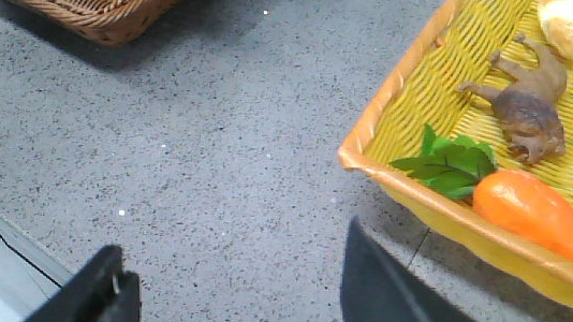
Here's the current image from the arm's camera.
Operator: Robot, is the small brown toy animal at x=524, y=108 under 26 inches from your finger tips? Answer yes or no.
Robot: yes
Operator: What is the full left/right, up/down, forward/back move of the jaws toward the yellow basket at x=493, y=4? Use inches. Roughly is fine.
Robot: right 8 inches, up 1 inch and forward 13 inches
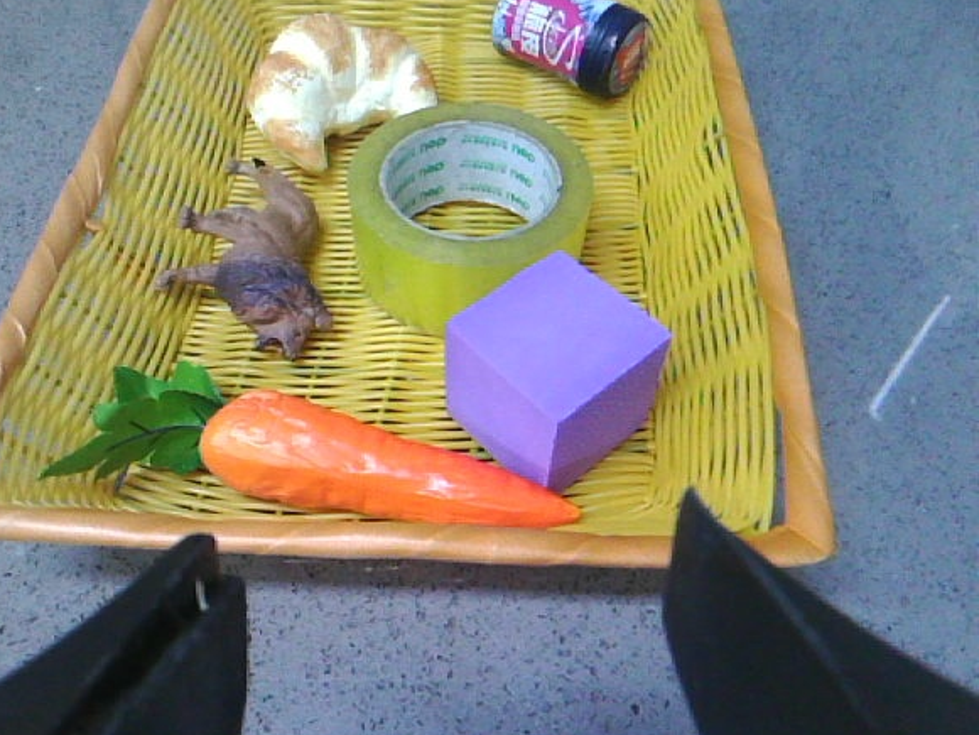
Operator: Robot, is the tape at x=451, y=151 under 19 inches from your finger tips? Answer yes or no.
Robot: yes
